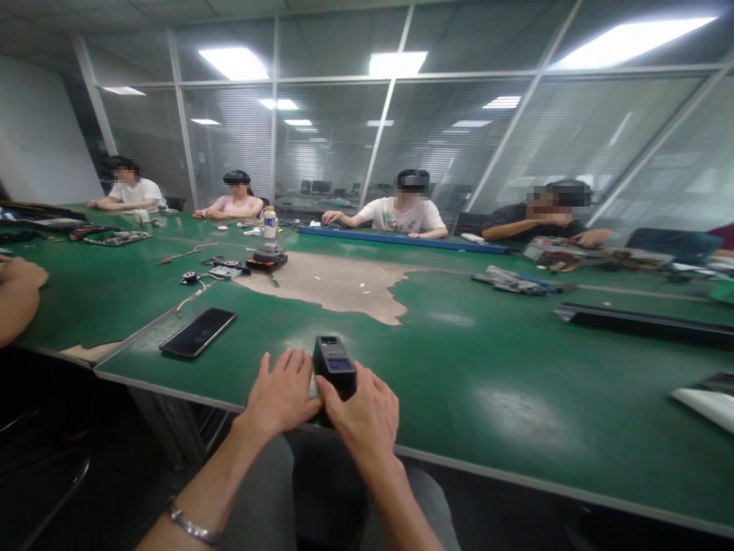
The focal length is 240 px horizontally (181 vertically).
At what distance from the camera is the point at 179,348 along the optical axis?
1.155 ft

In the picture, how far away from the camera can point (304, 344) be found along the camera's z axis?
0.456 meters

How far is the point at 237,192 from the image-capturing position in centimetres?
193.4

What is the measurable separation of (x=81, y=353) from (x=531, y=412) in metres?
0.780

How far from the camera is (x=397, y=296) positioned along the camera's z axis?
2.627 feet

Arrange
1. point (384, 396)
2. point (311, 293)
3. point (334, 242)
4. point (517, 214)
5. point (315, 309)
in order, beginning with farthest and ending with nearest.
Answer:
point (517, 214) > point (334, 242) > point (311, 293) > point (315, 309) > point (384, 396)

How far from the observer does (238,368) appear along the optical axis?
1.161 ft

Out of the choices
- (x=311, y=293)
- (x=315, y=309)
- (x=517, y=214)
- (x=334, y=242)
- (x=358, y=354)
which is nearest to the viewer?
(x=358, y=354)

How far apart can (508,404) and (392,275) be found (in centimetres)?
58.9

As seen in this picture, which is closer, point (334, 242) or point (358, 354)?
point (358, 354)

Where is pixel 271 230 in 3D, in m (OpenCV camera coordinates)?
(-0.506, -0.324, 1.202)

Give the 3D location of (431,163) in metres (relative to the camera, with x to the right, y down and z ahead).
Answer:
(1.660, -4.076, 7.420)

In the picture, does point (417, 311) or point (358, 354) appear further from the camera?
point (417, 311)

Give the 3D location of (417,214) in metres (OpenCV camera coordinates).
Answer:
(0.339, -0.581, 1.928)

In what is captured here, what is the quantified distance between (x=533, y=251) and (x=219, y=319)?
1.670 m

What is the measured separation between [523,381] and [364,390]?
0.338 meters

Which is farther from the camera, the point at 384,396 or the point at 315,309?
the point at 315,309

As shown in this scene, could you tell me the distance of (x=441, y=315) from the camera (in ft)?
2.387

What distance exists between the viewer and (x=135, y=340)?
0.349 meters

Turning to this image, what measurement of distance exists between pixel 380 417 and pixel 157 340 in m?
0.418

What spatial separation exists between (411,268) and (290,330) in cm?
72.5

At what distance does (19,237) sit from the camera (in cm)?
69.4

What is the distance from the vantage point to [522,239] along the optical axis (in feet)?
7.230
